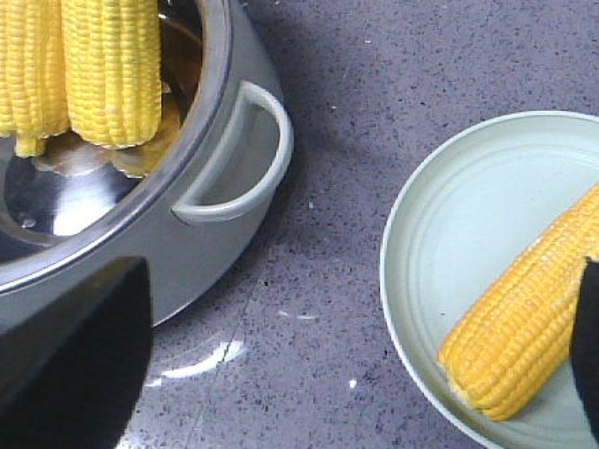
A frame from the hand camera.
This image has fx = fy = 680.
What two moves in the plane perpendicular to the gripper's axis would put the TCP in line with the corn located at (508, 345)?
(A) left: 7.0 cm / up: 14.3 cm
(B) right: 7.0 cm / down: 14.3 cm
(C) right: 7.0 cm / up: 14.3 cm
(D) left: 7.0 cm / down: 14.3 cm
(B)
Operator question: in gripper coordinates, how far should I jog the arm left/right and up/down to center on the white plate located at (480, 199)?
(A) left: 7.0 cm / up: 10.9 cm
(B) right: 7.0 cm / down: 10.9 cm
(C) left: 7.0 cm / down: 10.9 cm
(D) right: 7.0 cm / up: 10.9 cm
(B)
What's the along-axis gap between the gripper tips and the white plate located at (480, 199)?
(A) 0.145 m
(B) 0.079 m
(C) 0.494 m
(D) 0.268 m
(D)
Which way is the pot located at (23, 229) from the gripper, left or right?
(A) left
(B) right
(A)
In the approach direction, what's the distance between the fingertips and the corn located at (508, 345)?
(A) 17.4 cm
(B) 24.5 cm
(A)
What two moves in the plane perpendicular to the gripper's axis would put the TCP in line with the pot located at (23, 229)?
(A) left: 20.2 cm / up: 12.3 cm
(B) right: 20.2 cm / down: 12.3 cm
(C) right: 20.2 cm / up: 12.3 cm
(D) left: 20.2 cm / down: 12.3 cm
(D)
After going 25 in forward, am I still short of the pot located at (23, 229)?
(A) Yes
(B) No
(B)
